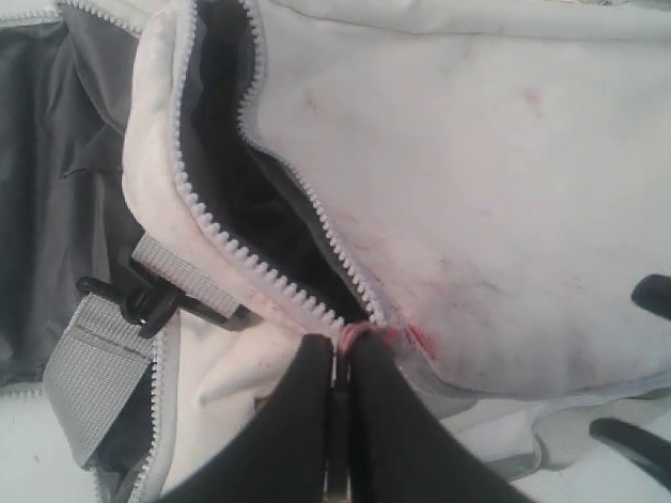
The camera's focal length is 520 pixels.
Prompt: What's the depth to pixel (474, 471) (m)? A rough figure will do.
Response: approximately 0.07 m

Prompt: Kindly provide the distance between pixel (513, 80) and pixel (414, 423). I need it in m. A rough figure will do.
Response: approximately 0.28 m

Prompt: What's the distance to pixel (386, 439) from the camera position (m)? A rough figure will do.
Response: approximately 0.08 m

